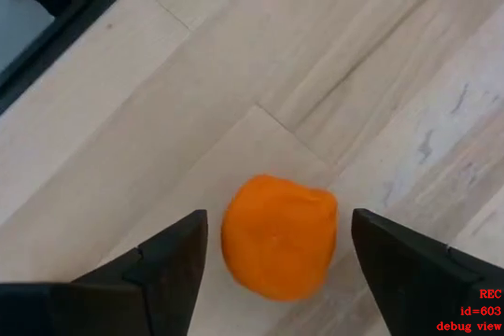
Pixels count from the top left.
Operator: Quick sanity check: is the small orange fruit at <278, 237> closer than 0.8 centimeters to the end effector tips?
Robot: no
